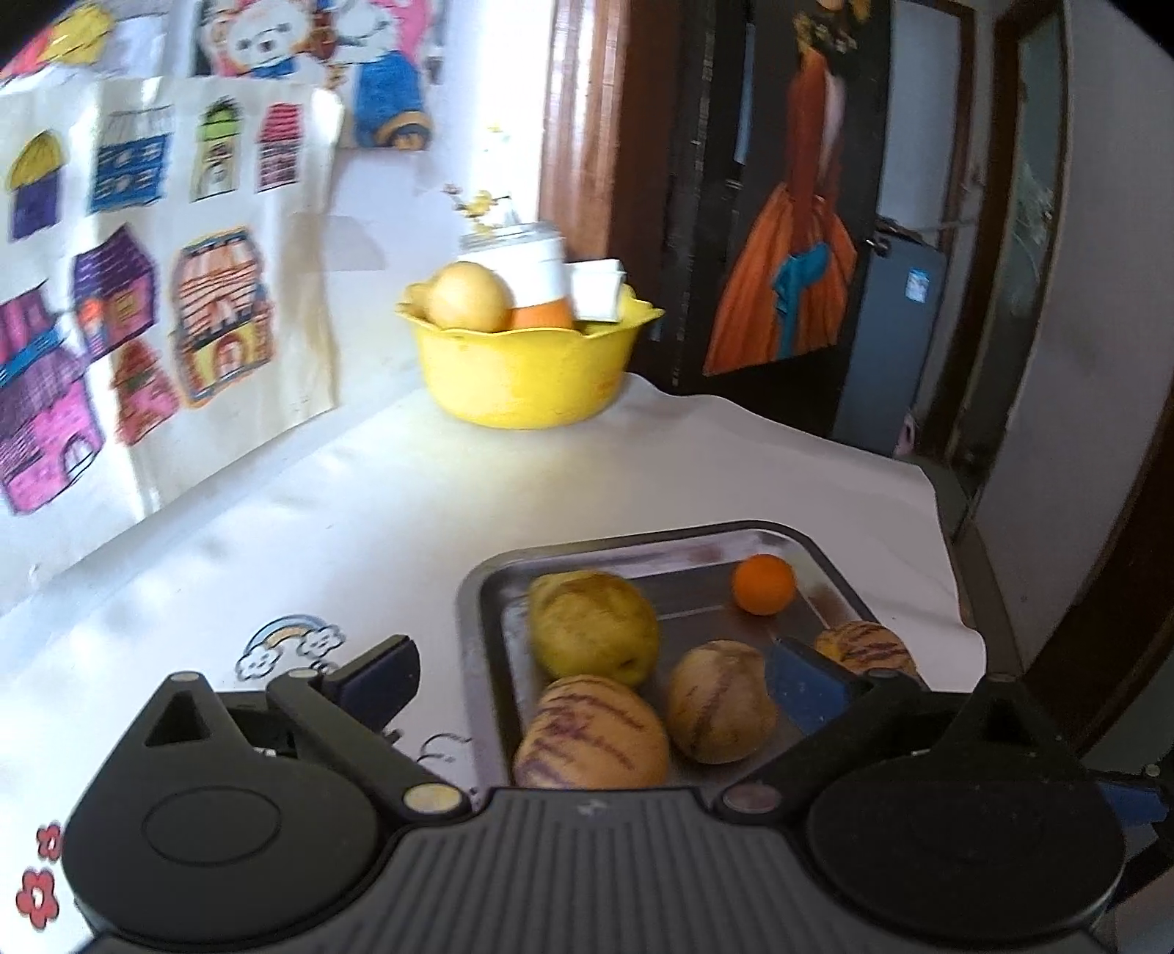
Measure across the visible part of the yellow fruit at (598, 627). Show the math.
Real span ~ 5.4 cm
Edge pixels: (529, 619), (658, 634)
Apparent span = sqrt((658 - 529)**2 + (634 - 619)**2) = 130 px
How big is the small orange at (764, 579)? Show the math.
Real span ~ 3.2 cm
Edge pixels: (764, 554), (764, 616)
Apparent span = 616 - 554 = 62 px
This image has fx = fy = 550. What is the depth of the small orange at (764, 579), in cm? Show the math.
Distance from the camera = focal length * real span / apparent span = 550 * 3.2 / 62 = 28.4 cm
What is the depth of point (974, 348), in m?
1.752
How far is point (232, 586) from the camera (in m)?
0.259
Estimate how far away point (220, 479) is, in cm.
30.6
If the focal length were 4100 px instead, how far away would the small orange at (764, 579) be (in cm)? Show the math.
Distance from the camera = focal length * real span / apparent span = 4100 * 3.2 / 62 = 211.6 cm
